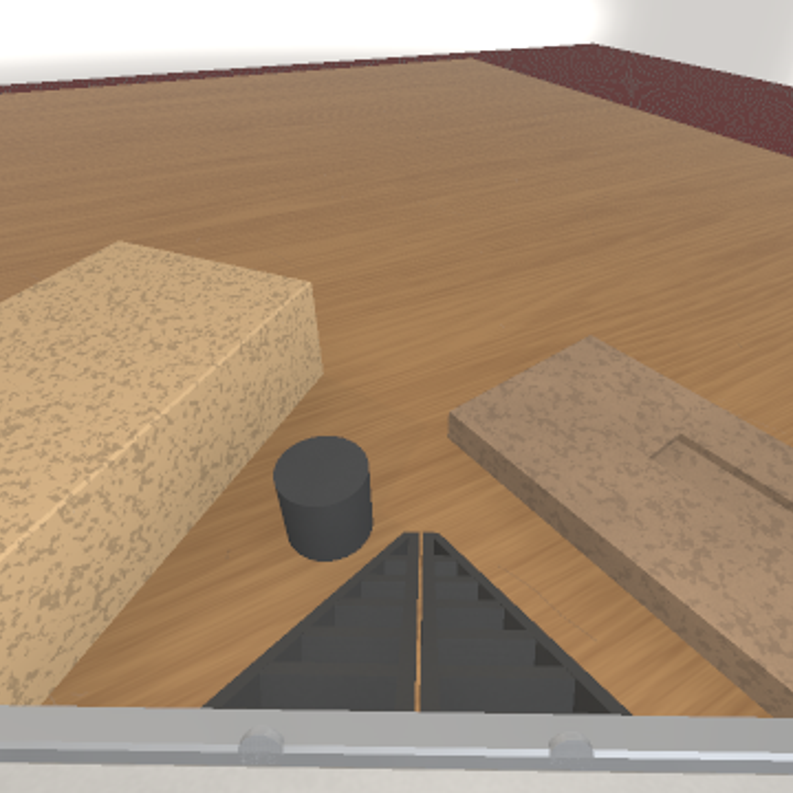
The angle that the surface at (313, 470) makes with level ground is 0 degrees.
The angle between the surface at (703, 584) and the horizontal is 0 degrees.
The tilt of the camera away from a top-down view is 49 degrees.
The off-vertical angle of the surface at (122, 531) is 0 degrees.
